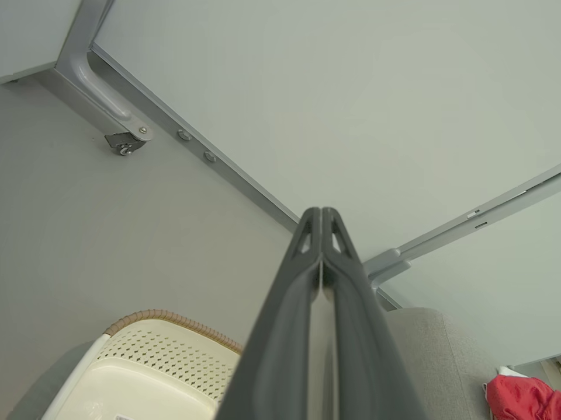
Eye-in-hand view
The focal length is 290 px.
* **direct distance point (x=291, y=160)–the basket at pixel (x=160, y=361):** 0.48 m
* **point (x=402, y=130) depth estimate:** 0.62 m
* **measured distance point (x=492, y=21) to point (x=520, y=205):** 0.47 m
